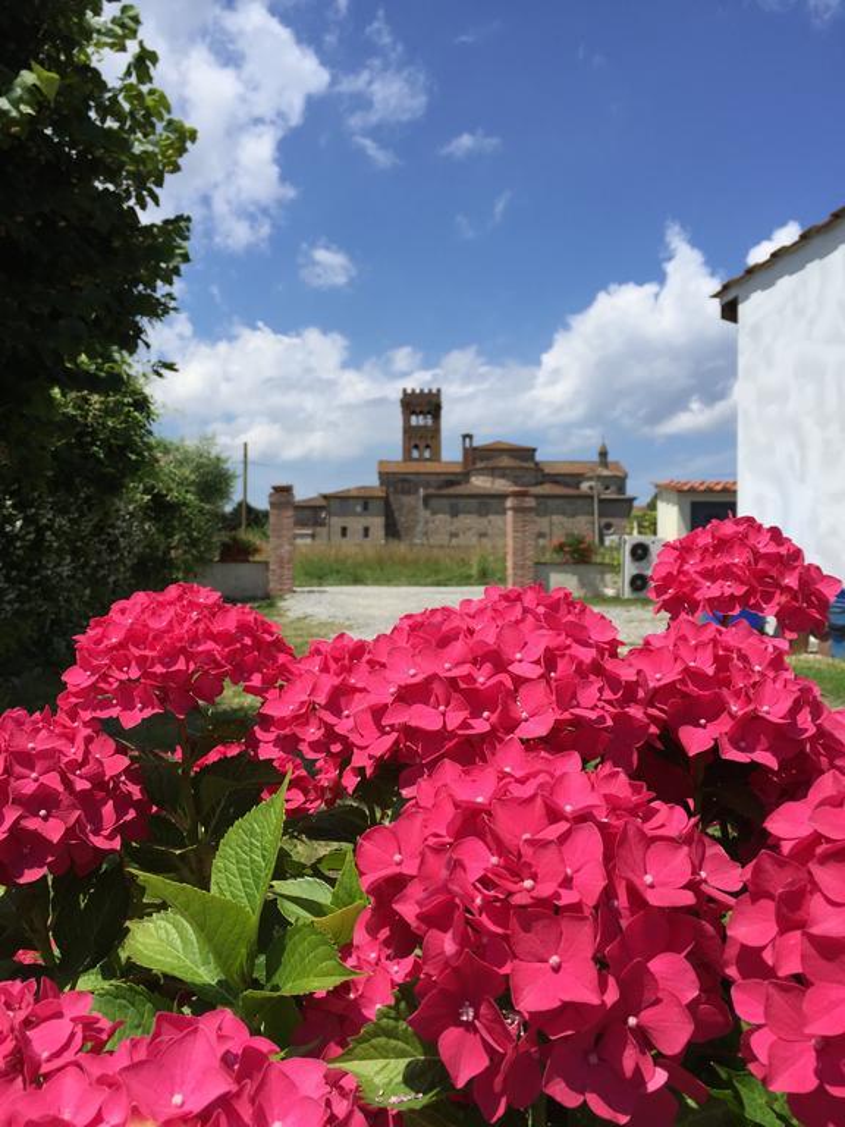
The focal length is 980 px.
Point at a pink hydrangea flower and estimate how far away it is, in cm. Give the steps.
Position in the image: (552, 931)
Opposite edges: (405, 807), (693, 1083)
Size in the image = sqrt((693 - 405)**2 + (1083 - 807)**2) = 399 px
Physical size ~ 19.9 cm
Distance from the camera = focal length * physical size / size in the image = 980 * 19.9 / 399 = 48.9 cm
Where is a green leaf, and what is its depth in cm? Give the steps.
Position in the image: (250, 854)
Opposite edges: (232, 900), (288, 777)
Size in the image = sqrt((288 - 232)**2 + (900 - 777)**2) = 135 px
Physical size ~ 7.4 cm
Distance from the camera = focal length * physical size / size in the image = 980 * 7.4 / 135 = 53.7 cm
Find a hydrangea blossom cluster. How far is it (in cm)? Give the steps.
Position in the image: (452, 693)
Opposite edges: (253, 734), (625, 664)
Size in the image = sqrt((625 - 253)**2 + (734 - 664)**2) = 379 px
Physical size ~ 21.7 cm
Distance from the camera = focal length * physical size / size in the image = 980 * 21.7 / 379 = 56.1 cm
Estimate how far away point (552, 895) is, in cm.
48.6
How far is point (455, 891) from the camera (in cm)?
48.8
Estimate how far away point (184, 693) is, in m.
0.620
